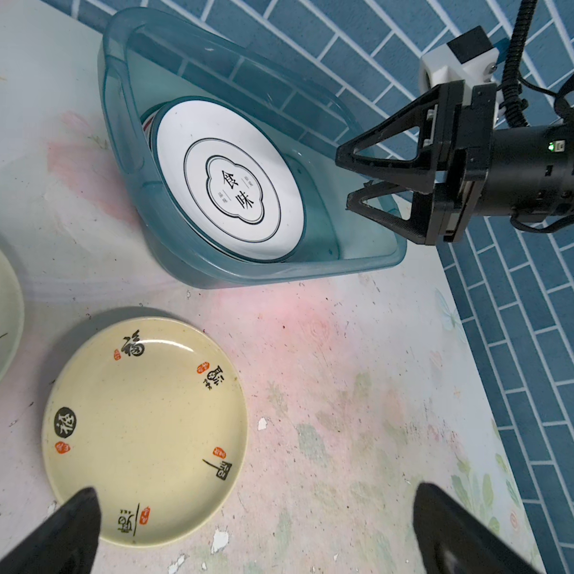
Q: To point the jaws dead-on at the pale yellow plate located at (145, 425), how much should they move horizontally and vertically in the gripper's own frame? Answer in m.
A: 0.086 to the left / 0.099 down
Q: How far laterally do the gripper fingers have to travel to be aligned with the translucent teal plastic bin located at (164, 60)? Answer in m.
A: 0.111 to the left
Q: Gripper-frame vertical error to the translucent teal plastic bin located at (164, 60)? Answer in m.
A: 0.161 up
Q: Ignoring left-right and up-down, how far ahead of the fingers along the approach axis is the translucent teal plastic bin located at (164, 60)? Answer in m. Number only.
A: 0.405
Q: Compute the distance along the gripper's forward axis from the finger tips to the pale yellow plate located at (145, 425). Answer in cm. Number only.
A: 12.0
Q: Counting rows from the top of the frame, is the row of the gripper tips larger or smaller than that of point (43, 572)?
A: smaller
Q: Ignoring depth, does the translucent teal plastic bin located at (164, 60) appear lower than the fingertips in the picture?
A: no
